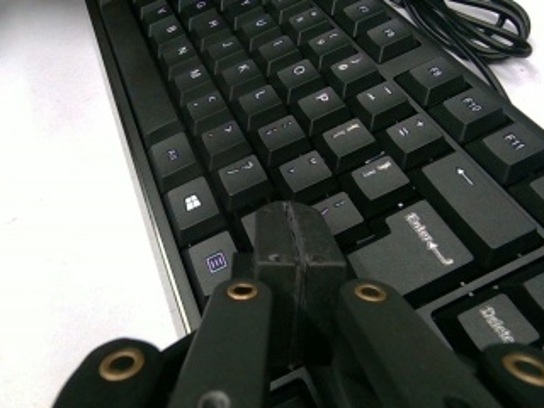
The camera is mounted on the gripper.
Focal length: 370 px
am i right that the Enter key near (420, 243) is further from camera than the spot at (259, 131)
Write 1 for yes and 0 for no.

0

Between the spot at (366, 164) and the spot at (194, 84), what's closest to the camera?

the spot at (366, 164)

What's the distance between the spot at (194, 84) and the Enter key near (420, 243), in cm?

10.8 cm

